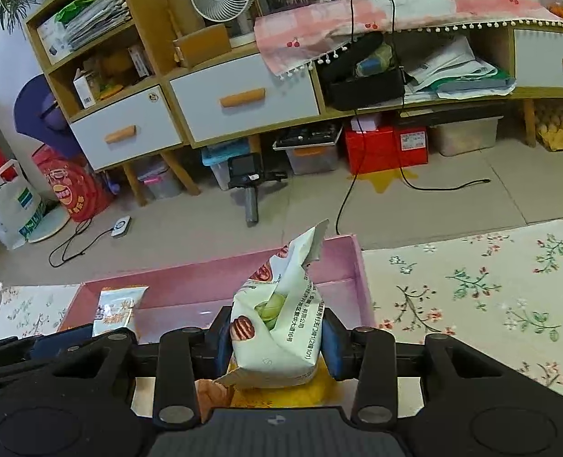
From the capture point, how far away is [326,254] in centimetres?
24.5

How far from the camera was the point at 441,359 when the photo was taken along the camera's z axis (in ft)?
0.235

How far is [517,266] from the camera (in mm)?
217

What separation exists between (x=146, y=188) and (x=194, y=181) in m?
0.188

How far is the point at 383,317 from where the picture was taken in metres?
0.224

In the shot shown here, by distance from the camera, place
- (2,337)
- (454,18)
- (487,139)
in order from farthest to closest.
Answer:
(487,139) > (454,18) > (2,337)

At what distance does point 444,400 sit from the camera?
0.183ft

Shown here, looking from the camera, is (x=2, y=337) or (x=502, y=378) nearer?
(x=502, y=378)

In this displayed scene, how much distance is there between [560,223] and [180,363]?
319 millimetres

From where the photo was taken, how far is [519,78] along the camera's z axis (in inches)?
26.13

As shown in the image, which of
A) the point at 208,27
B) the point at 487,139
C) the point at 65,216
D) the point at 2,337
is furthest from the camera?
the point at 65,216

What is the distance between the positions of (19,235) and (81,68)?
888 mm

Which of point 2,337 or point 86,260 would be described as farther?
point 86,260

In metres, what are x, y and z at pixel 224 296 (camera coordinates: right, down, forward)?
(-0.047, 0.056, 0.272)

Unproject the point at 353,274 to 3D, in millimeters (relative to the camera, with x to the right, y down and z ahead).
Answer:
(53, 34, 248)

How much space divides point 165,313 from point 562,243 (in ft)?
1.156

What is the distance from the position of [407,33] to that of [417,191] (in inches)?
16.41

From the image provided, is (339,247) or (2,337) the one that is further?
(2,337)

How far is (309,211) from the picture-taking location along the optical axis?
870 mm

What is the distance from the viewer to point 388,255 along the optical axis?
0.266 meters

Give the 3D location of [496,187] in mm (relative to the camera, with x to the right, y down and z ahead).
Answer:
(550, -106, 743)

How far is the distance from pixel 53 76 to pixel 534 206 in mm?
1401

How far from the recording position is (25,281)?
1.032 metres
